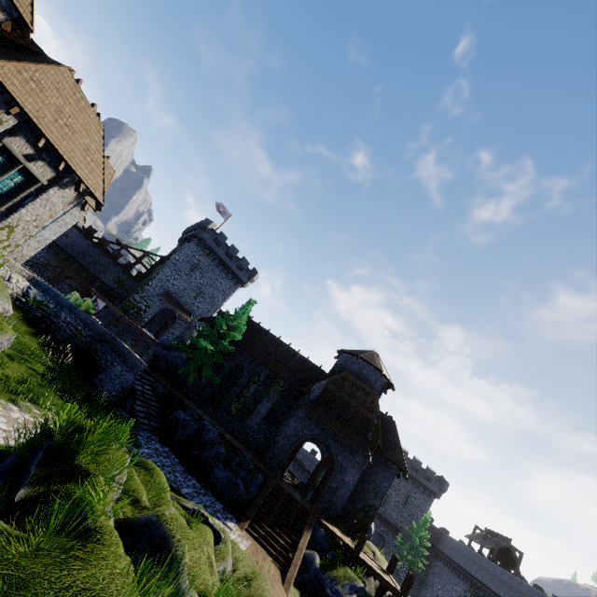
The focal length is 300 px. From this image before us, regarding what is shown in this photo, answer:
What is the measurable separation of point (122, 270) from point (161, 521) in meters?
39.2

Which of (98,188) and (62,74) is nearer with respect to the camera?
(62,74)

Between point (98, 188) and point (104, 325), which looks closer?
point (98, 188)

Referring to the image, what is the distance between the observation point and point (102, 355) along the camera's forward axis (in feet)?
60.4

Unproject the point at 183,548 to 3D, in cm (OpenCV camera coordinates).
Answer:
(-260, 564, 675)

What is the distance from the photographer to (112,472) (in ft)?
21.1

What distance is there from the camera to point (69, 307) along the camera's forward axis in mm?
18469

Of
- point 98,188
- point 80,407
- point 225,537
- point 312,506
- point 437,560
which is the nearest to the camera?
point 225,537

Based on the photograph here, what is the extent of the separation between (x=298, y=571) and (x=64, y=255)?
131 feet

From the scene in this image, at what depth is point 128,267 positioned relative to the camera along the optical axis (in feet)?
133

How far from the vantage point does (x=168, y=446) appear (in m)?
17.2

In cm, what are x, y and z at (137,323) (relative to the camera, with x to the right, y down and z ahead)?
(-2109, 324, 3912)

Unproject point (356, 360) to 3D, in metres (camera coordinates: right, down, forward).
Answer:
(5.47, 5.82, 28.02)

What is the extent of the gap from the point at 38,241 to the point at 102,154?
688 cm

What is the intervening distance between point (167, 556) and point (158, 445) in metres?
11.2

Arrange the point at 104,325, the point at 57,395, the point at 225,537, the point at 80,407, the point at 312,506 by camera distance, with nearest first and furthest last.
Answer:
the point at 225,537, the point at 57,395, the point at 80,407, the point at 312,506, the point at 104,325

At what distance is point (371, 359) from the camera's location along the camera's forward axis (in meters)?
28.3

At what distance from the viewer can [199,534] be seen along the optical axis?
10.2 metres

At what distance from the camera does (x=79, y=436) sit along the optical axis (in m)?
5.96

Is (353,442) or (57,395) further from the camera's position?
(353,442)

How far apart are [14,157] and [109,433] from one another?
1379 centimetres

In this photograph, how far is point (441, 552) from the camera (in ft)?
153

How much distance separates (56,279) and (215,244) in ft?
62.7
